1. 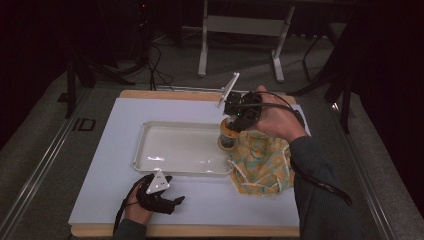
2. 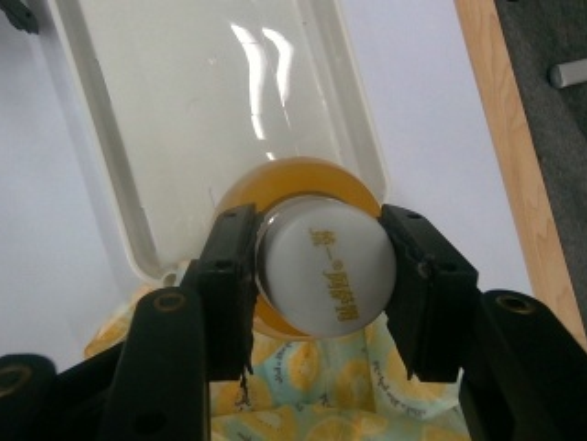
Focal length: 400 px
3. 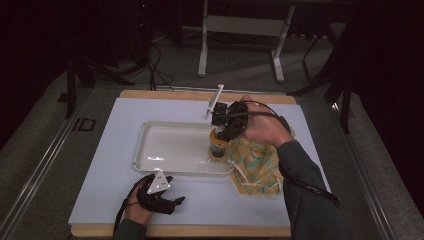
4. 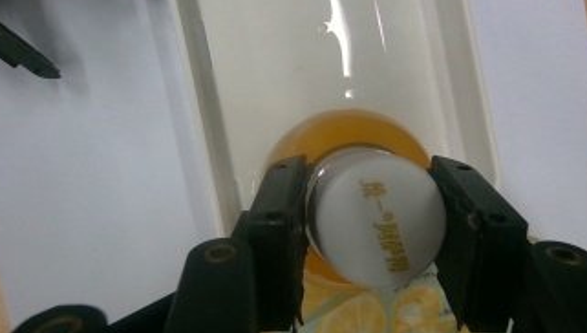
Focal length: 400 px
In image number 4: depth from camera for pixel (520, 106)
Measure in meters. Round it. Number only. 0.32
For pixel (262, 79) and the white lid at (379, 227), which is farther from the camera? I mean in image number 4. pixel (262, 79)
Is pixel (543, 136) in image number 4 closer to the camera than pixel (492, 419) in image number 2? No
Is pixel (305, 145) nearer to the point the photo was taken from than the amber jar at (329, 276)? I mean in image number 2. No
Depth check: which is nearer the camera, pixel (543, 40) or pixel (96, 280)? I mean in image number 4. pixel (96, 280)
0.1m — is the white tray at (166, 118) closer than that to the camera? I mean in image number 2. No
